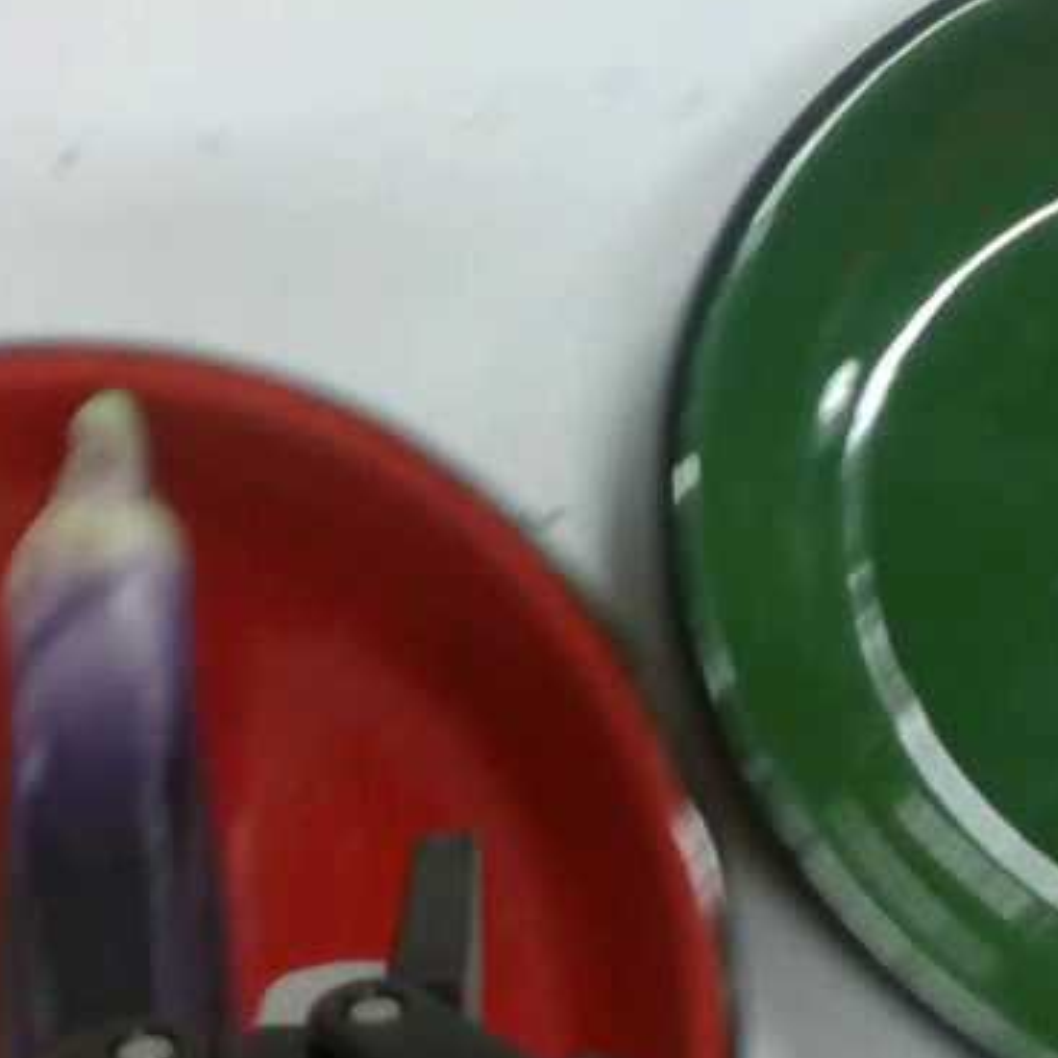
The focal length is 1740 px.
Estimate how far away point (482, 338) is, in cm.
33.5
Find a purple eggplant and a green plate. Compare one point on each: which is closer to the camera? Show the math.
Purple eggplant: at (113, 921), depth ≈ 26.9 cm
Green plate: at (1042, 629), depth ≈ 30.3 cm
Compare the depths: 26.9 < 30.3
Closer to the camera: purple eggplant
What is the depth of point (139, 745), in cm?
27.9
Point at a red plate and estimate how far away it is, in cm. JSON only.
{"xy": [407, 676], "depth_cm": 30.3}
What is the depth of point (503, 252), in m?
0.340
